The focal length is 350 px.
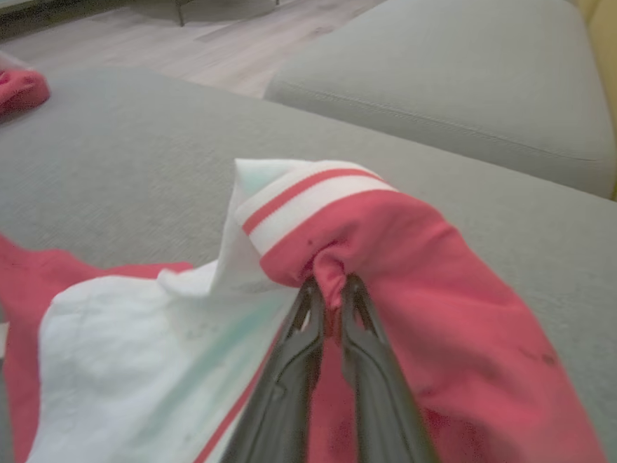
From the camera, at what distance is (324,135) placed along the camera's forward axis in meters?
0.36

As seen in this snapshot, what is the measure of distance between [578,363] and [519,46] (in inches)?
26.44

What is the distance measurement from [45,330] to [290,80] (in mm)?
514

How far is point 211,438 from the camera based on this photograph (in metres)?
0.14

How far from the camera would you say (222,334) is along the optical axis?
0.531 ft

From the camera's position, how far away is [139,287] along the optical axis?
179 mm

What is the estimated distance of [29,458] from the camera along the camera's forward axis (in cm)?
14.2

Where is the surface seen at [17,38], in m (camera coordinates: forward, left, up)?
(1.777, 1.427, 0.950)

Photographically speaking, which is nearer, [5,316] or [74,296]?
[74,296]

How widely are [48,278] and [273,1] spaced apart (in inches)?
103.93

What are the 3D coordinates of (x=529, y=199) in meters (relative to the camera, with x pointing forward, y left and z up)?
(0.290, -0.191, 0.028)

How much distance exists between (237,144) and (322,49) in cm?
38.4

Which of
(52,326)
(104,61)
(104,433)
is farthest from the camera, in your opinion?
(104,61)

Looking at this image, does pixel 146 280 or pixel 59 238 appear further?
pixel 59 238

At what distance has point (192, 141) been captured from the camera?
33.9 cm

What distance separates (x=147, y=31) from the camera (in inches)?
72.51

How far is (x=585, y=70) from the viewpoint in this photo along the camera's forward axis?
0.62 meters

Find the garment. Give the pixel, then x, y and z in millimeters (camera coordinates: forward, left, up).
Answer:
[425, 280], at (116, -40, -17)
